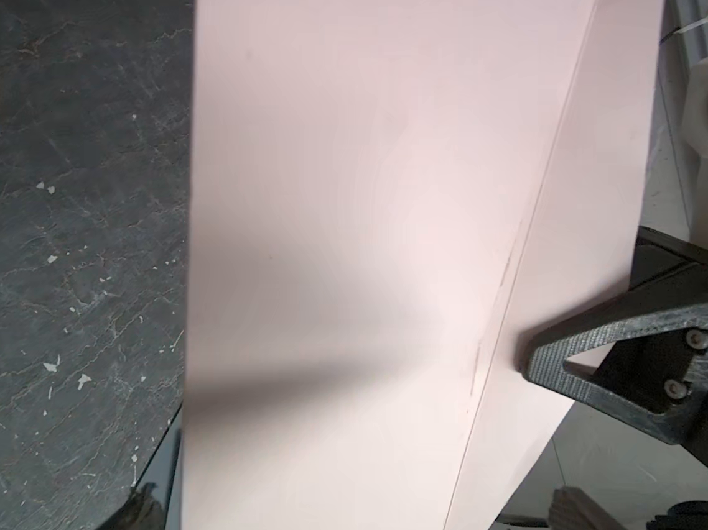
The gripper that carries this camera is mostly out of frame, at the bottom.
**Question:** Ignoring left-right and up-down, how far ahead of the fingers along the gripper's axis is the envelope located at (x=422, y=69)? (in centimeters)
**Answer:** 3.0 cm from the fingertips.

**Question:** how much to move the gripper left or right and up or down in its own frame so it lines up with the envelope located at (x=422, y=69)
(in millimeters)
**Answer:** The gripper should go 13 mm right and 86 mm up.

